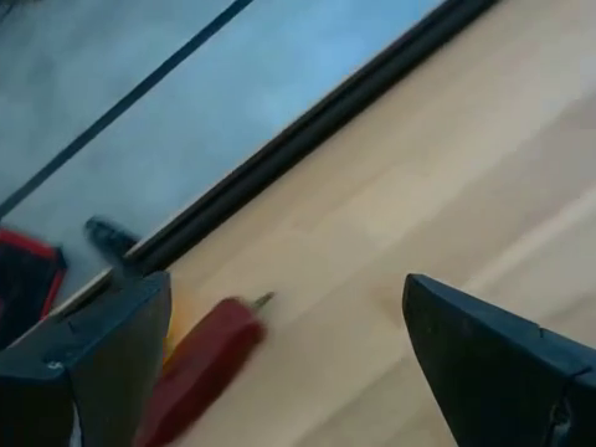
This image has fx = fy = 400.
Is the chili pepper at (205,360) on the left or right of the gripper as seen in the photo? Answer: Left
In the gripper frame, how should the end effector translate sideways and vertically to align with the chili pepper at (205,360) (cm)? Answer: Left by 4 cm, down by 11 cm
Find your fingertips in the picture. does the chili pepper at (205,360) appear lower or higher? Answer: Lower
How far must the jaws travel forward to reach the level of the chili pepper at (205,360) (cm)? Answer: 11 cm
